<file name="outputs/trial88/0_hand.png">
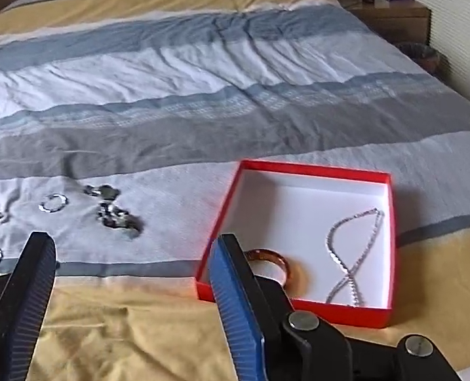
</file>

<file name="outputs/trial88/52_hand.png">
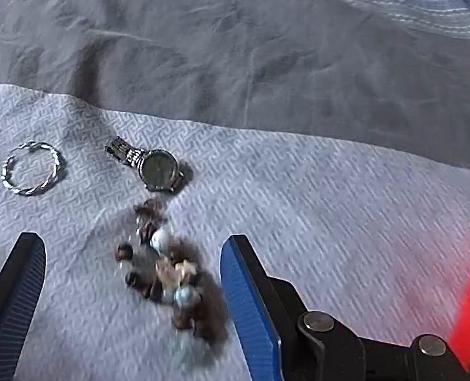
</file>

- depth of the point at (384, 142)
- 24.0 cm
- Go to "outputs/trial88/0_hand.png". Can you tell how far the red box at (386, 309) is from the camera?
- 36.5 cm
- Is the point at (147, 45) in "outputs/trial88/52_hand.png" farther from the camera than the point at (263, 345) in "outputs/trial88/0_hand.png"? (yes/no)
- Yes
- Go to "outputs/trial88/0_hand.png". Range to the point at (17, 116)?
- 78.3 cm
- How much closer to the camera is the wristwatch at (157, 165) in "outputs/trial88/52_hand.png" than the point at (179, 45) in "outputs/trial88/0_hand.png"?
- 85.3 cm
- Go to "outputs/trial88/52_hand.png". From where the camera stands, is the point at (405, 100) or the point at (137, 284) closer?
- The point at (137, 284)
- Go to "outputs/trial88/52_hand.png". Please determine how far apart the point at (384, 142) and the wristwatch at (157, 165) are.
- 14.1 cm
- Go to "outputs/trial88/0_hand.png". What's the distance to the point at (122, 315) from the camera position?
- 40.6 cm
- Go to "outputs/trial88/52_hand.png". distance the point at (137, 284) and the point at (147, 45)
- 18.4 cm
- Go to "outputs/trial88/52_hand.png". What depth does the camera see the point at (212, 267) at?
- 20.4 cm
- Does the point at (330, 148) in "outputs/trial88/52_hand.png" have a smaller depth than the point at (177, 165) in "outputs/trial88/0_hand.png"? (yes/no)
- Yes
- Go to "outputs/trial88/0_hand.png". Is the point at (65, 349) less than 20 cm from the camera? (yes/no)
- No
